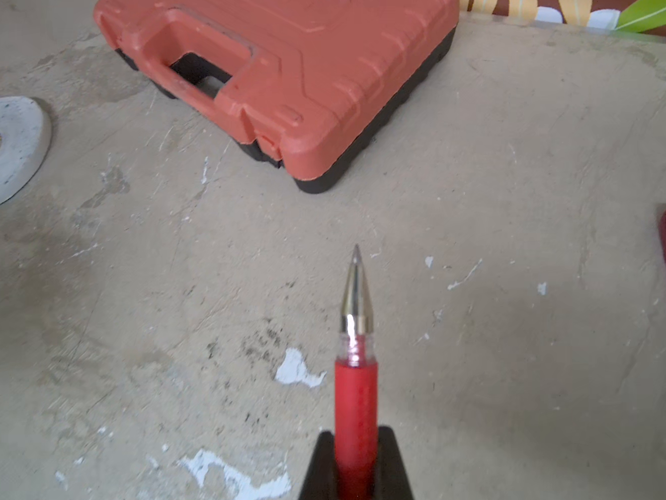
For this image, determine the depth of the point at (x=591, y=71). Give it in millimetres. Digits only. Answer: 269
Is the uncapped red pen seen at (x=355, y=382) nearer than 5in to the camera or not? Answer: Yes
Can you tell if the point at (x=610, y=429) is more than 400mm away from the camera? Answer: No
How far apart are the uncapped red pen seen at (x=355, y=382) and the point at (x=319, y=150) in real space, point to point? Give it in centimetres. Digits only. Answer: 16.8
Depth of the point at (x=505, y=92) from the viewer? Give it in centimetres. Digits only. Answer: 27.4
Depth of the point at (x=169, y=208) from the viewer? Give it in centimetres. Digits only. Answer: 28.1
